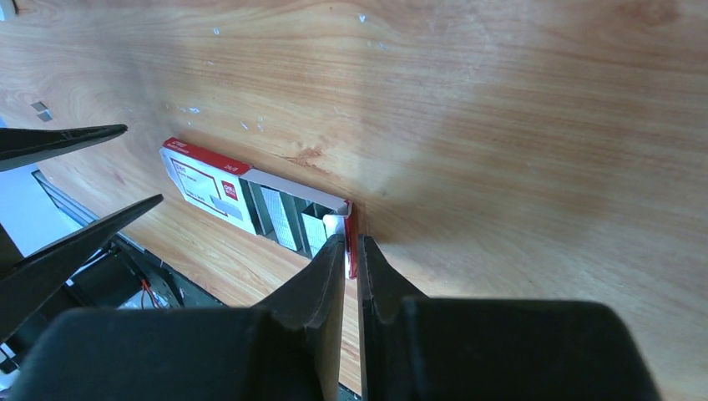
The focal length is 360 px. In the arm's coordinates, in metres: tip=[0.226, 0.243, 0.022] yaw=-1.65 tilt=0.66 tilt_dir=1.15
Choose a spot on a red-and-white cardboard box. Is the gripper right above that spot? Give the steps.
Red-and-white cardboard box: at (209, 175)
Where the gripper would land: (351, 227)
Gap right in the image ≈ -0.081 m
Gap up in the image ≈ 0.003 m
Image right, in the arm's axes = (cos(yaw), sin(yaw)) = (cos(-1.65), sin(-1.65)) = (-0.079, -0.997)
Image up, in the arm's axes = (-sin(yaw), cos(yaw)) = (0.997, -0.079)
Move = gap right * image right + gap up * image up = -0.081 * (-0.079, -0.997) + 0.003 * (0.997, -0.079) = (0.009, 0.081) m
Goal = tip + move = (0.226, 0.243) + (0.009, 0.081) = (0.235, 0.324) m
Distance to move = sqrt(0.009^2 + 0.081^2) = 0.081 m
Lined up (within 0.02 m)? 0.081 >= 0.02, so no
